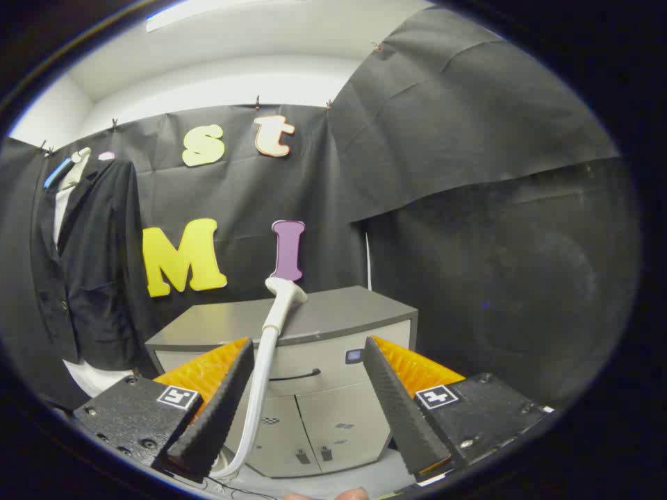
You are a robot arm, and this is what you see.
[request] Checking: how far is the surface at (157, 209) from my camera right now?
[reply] 0.714 m
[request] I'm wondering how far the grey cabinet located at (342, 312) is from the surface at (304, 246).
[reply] 0.586 m
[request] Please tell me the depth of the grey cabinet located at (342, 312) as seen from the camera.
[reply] 0.480 m
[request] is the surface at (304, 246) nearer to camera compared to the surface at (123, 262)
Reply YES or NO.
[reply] NO
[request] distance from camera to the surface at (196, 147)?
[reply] 0.785 m
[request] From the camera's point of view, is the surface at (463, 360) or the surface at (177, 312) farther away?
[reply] the surface at (177, 312)
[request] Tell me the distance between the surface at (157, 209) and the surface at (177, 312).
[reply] 0.519 m
